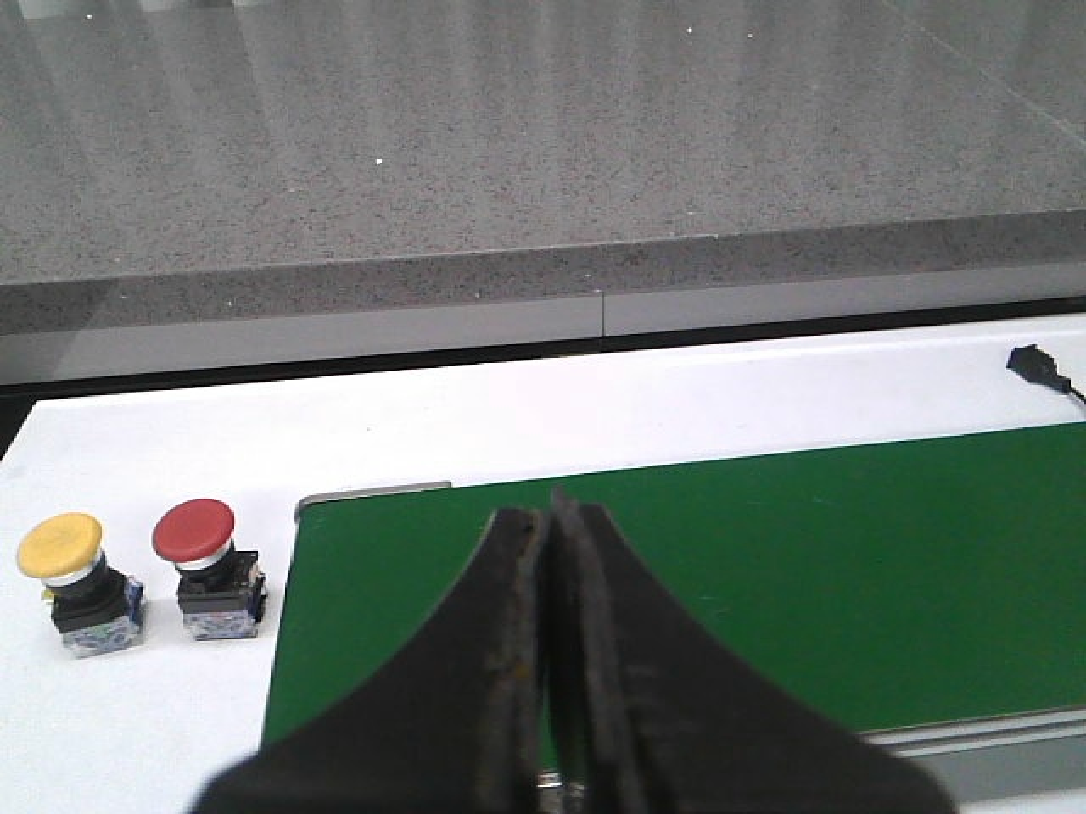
(1) With pixel columns counted from the left edge, is the centre column minus the yellow button seen at 61,546's column positive or negative?
(a) negative (b) positive
Solution: b
(2) Where should a robot be, right or left of the red button seen at 194,529, to pull it away from the side edge of the picture it's nearest?
(a) right (b) left
Solution: a
